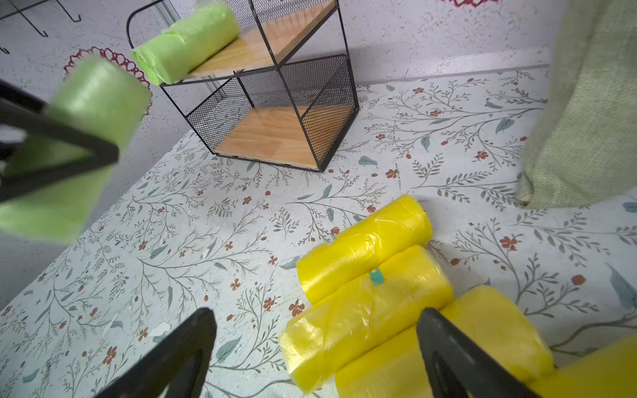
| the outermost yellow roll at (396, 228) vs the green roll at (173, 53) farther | The green roll. |
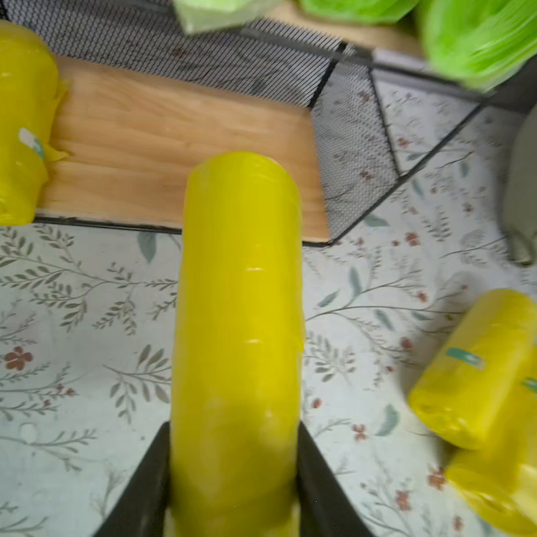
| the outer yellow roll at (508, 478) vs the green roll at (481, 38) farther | The outer yellow roll. |
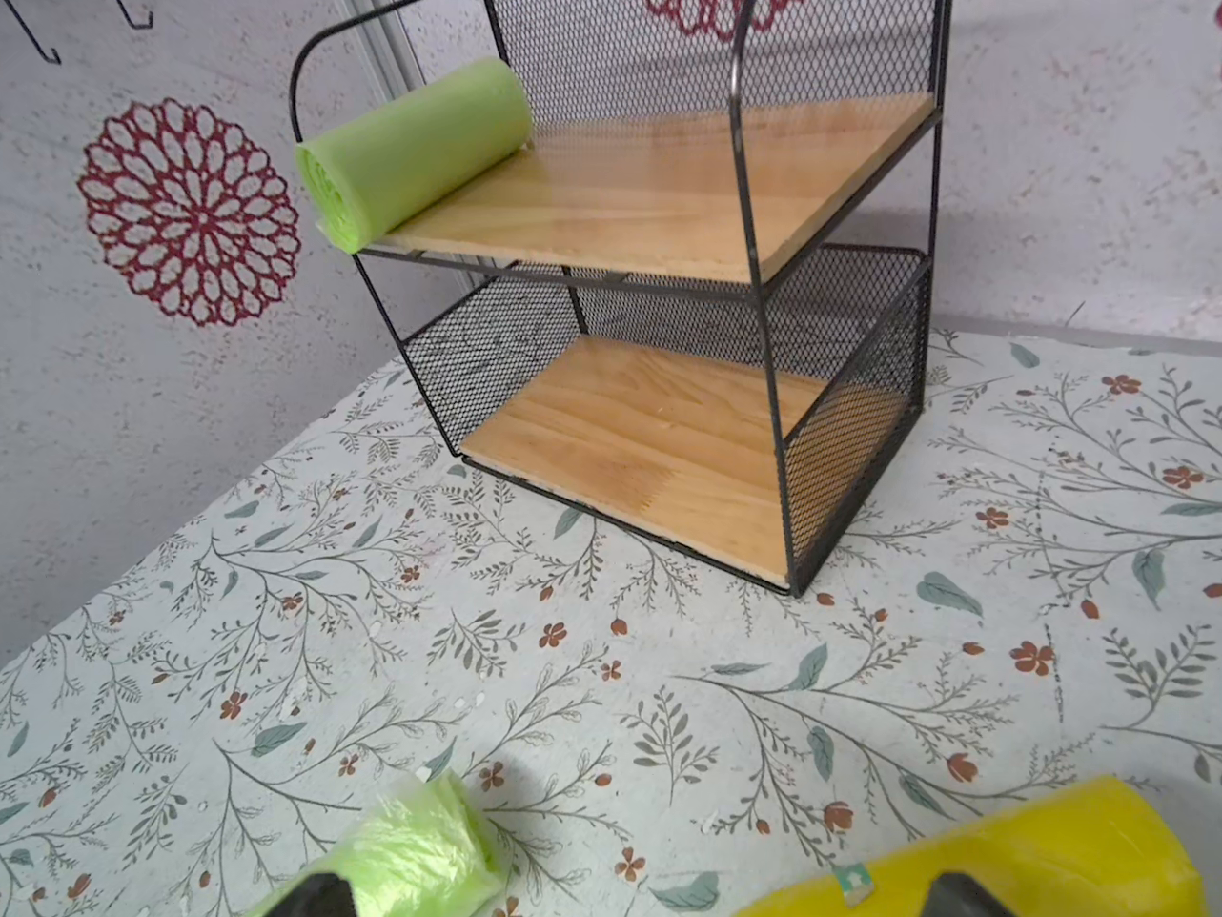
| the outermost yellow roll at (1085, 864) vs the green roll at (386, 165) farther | The green roll. |
